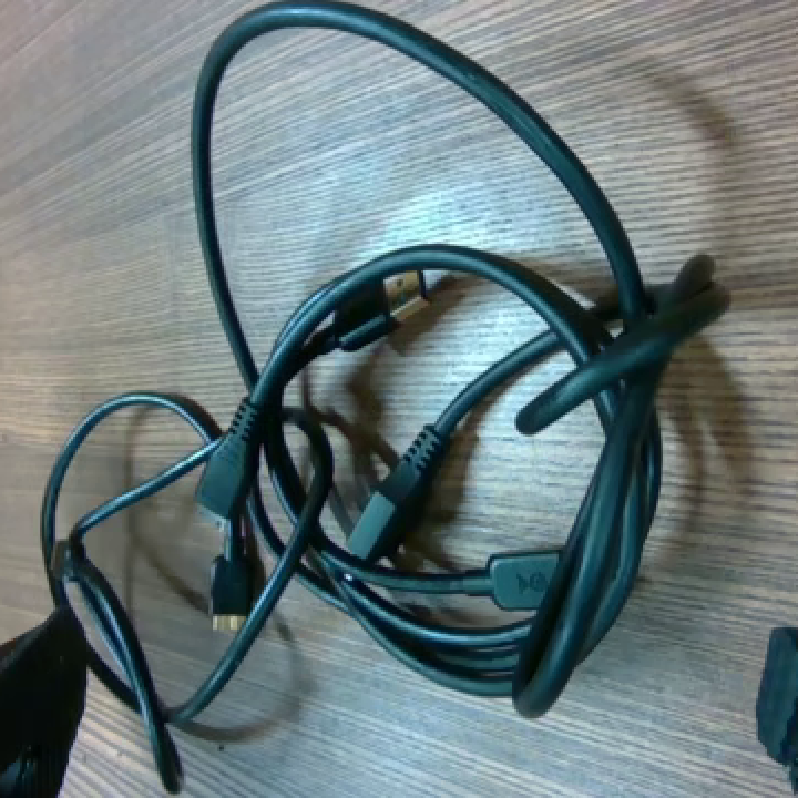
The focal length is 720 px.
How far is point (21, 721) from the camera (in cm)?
8.0
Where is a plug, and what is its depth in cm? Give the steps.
Position in the image: (389, 519)
Opposite edges: (358, 554), (447, 441)
Apparent size = sqrt((447 - 358)^2 + (554 - 441)^2) = 144 px
Actual size: about 4.4 cm
Depth = focal length * actual size / apparent size = 720 * 4.4 / 144 = 22.0 cm
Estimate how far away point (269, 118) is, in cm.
25.5
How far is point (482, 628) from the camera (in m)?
0.21
